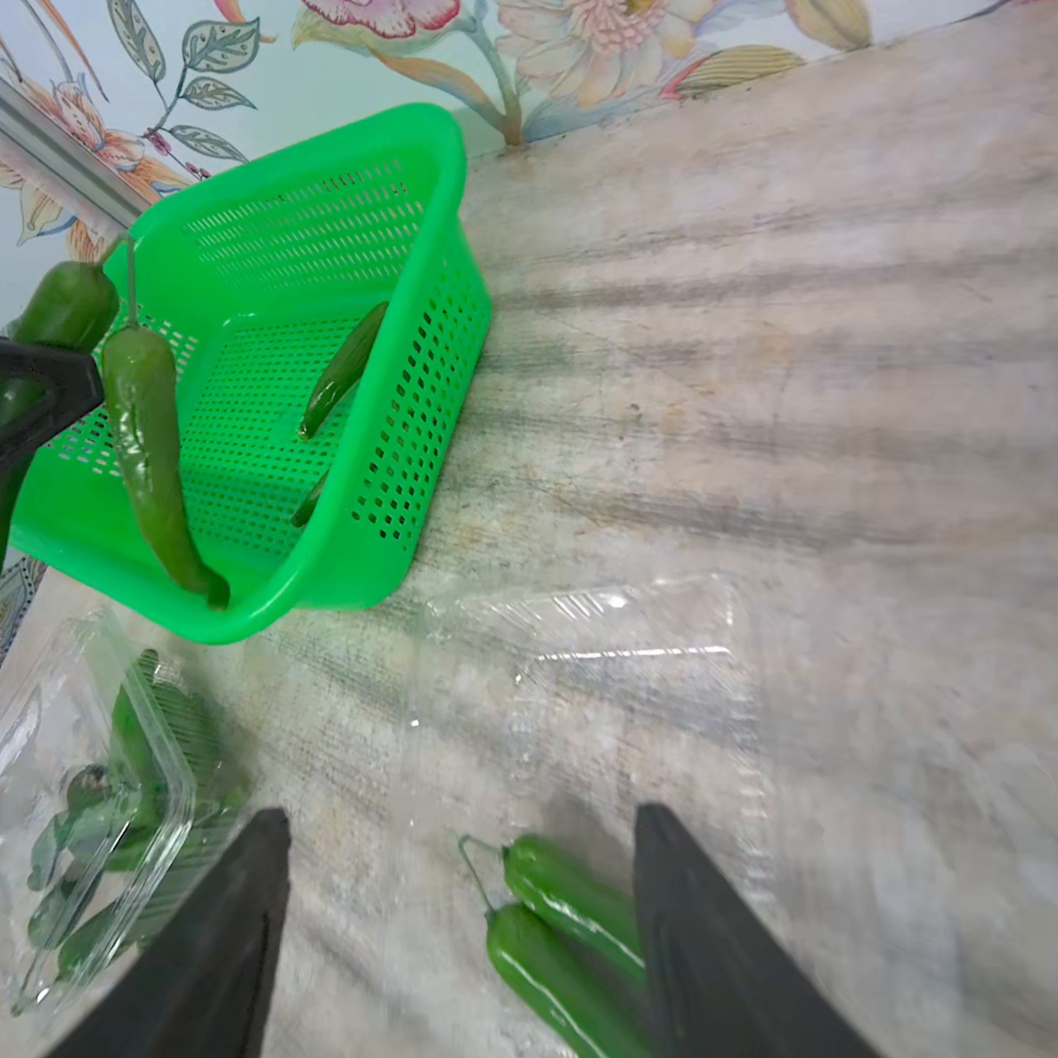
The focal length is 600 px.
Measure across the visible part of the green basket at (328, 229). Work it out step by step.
True span ≈ 26.4 cm
Opposite edges: (171, 631), (395, 108)
Apparent span = √((395 − 171)² + (631 − 108)²) = 569 px
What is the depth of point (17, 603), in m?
0.613
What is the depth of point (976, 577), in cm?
19.3
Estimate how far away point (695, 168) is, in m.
0.315
